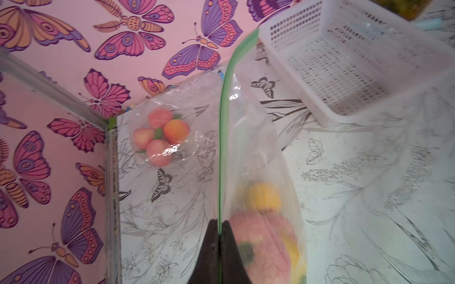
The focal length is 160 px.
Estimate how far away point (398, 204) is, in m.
0.313
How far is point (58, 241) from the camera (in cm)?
36.0
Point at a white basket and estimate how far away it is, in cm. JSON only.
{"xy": [349, 55], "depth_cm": 46.5}
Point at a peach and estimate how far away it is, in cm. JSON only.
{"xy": [176, 130], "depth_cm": 44.1}
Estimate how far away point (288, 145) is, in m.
0.409
